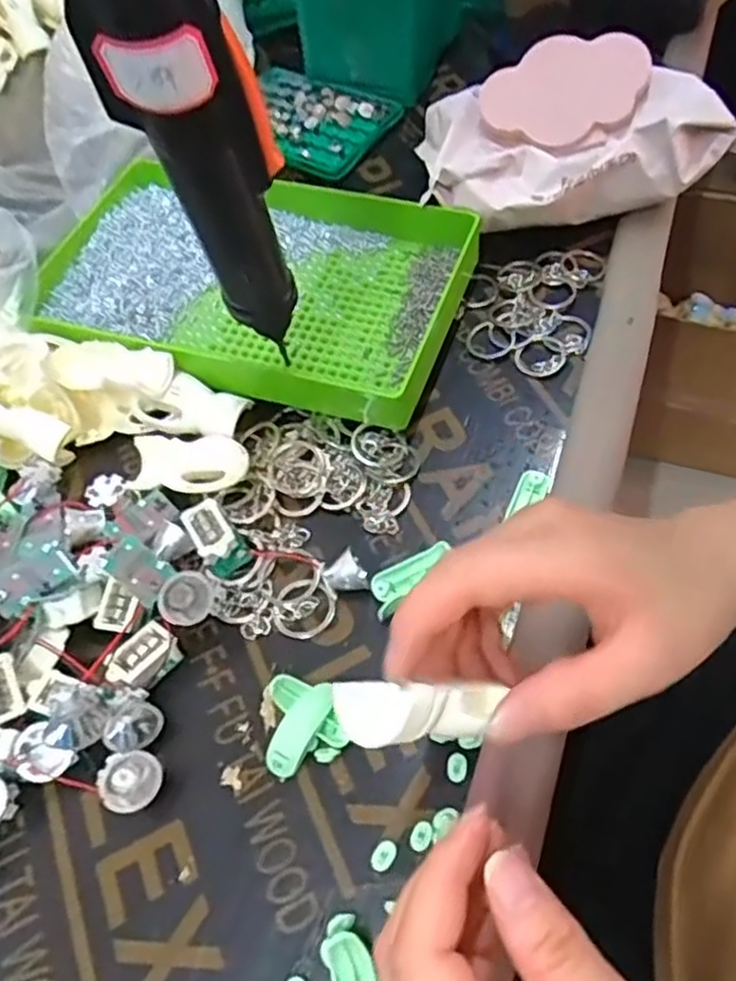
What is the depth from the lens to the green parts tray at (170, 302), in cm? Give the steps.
Edges: (61, 242), (453, 325)
Actual span across the line of sight ~ 24.2 cm
Apparent span = sqrt((453 - 61)**2 + (325 - 242)**2) = 401 px
Focal length ~ 700 px
Depth = focal length * actual span / apparent span = 700 * 24.2 / 401 = 42.2 cm
